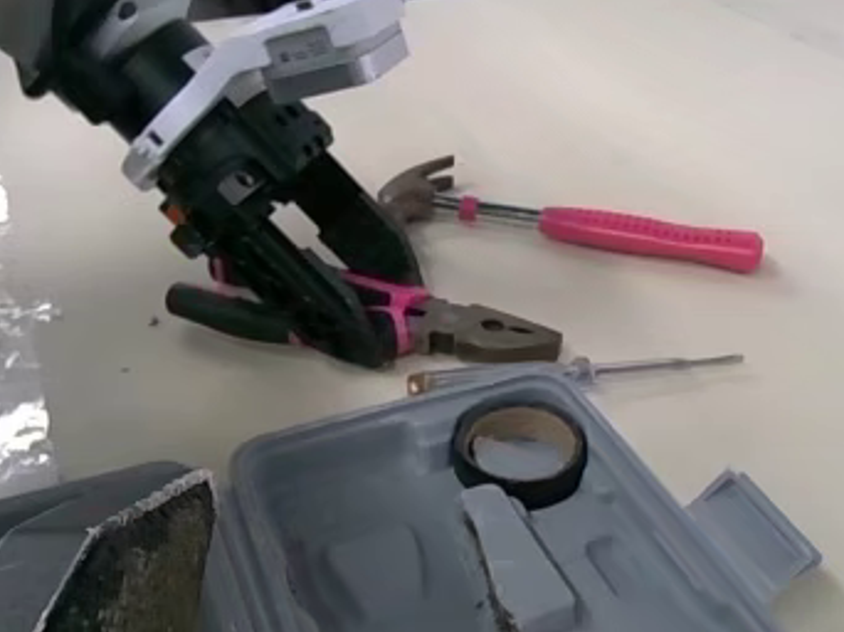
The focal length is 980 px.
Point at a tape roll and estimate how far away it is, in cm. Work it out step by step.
Position in the image: (521, 448)
Endpoints: (455, 429), (583, 472)
Apparent size = sqrt((583 - 455)**2 + (472 - 429)**2) = 135 px
Physical size ~ 4.4 cm
Distance = focal length * physical size / apparent size = 980 * 4.4 / 135 = 31.9 cm
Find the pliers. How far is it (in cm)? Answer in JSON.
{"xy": [418, 324], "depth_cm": 37.6}
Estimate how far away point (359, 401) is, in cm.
36.1
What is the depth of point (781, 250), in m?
0.460
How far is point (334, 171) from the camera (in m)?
0.391
